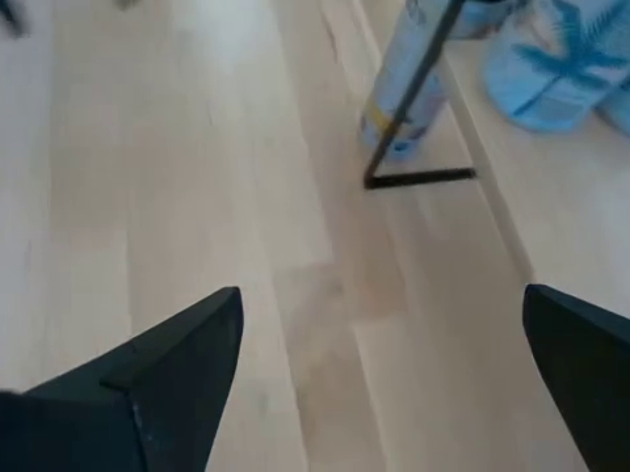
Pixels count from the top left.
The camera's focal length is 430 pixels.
[request] Give me the range from the camera to point (x=469, y=96). Reply in plain English.
[reply] The camera is separated from point (x=469, y=96) by 20.2 cm.
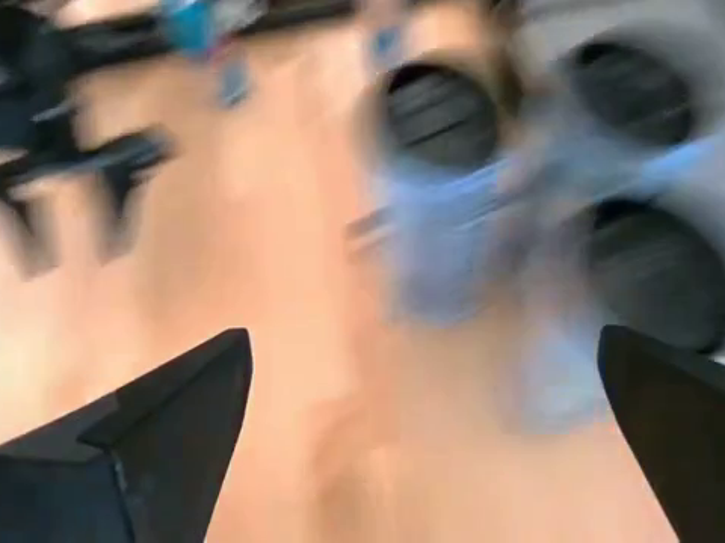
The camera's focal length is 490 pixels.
[request] Give me the range from the camera to point (x=706, y=58). Reply in plain English.
[reply] The camera is separated from point (x=706, y=58) by 54.4 cm.
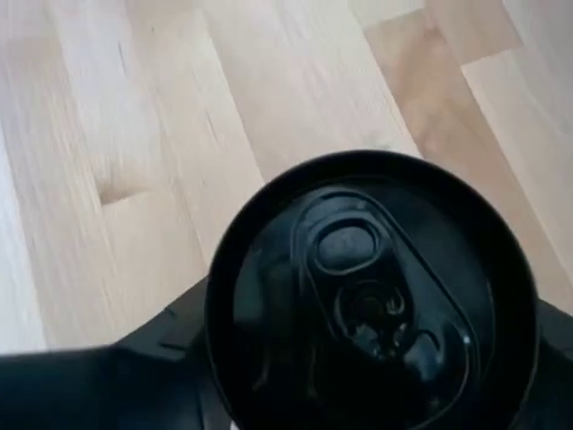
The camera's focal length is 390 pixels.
[request] Give me the range from the camera to point (x=118, y=88). Reply in plain English.
[reply] The camera is separated from point (x=118, y=88) by 24.9 cm.
